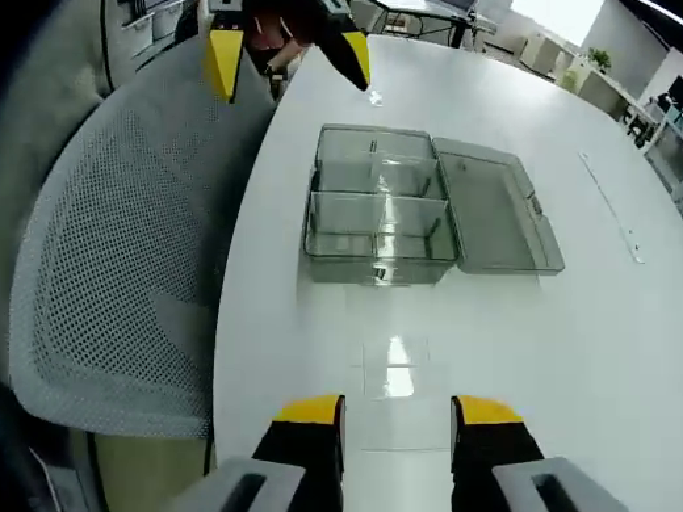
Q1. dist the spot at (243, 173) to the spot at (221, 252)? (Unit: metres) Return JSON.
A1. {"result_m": 0.114}

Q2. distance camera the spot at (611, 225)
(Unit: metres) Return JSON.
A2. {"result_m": 0.292}

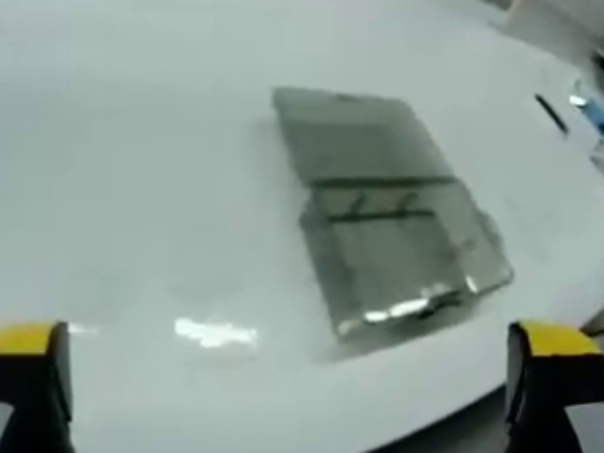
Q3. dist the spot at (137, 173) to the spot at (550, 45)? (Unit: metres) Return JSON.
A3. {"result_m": 1.506}

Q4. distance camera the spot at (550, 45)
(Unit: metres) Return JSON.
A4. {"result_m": 1.114}

